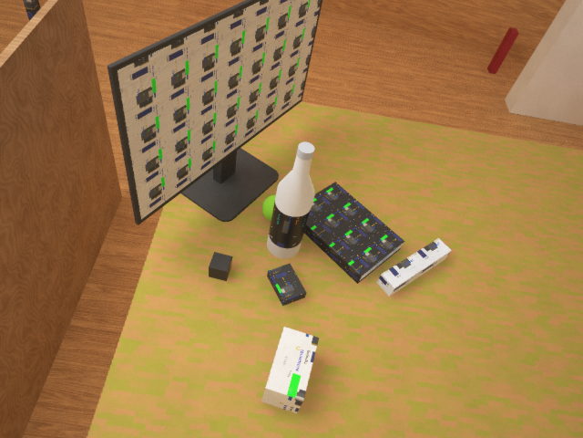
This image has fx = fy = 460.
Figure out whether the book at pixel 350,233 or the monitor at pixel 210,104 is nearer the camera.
Of the book at pixel 350,233 and the monitor at pixel 210,104, the one nearer the lens is the monitor.
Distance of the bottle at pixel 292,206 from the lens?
From the viewpoint of this photo, the bottle at pixel 292,206 is 0.889 m away.
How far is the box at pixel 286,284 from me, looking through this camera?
The camera is separated from the box at pixel 286,284 by 0.960 m.
